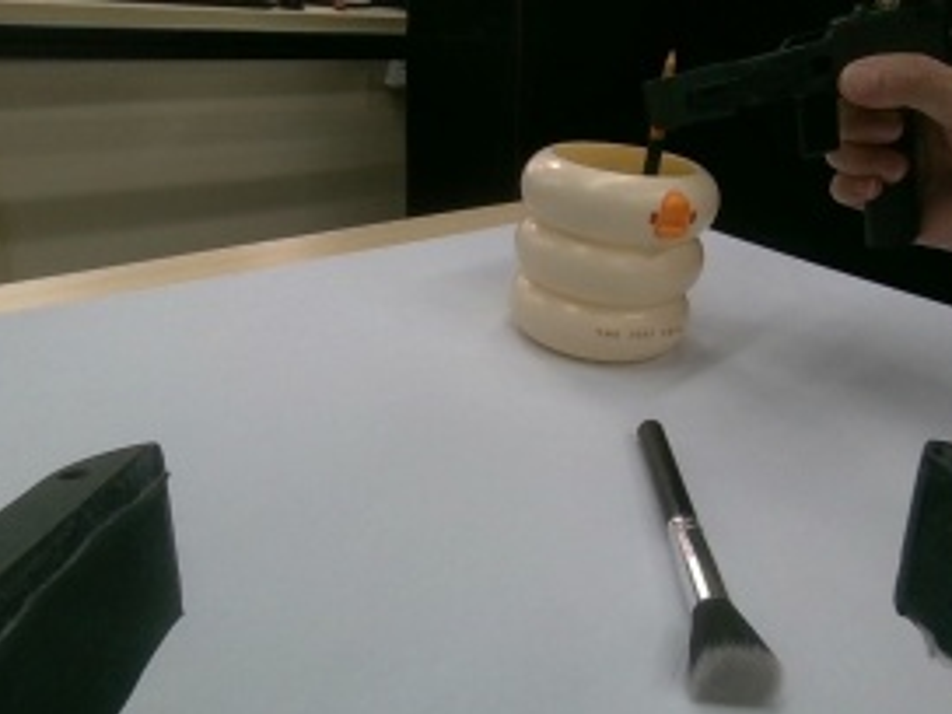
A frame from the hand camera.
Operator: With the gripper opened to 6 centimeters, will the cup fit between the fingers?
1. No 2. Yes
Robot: 1
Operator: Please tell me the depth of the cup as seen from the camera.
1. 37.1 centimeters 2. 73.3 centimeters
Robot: 1
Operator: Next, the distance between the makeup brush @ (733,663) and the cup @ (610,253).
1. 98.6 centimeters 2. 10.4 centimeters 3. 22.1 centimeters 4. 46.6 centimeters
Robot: 3
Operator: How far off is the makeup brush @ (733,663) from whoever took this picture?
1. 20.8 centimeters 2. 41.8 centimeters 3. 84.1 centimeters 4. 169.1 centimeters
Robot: 1
